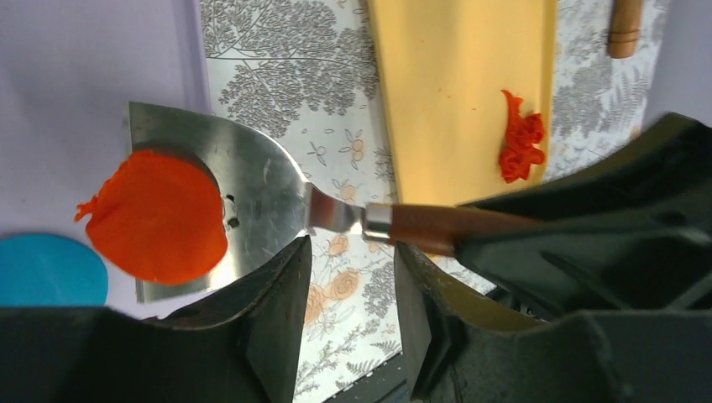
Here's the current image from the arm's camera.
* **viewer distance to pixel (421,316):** 3.3 inches
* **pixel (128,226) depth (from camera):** 5.7 inches
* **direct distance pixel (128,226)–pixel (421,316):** 4.9 inches
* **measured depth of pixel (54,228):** 7.0 inches
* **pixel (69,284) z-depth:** 7.2 inches
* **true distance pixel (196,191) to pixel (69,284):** 3.9 inches
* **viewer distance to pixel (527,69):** 14.3 inches
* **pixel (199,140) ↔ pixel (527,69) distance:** 13.4 inches
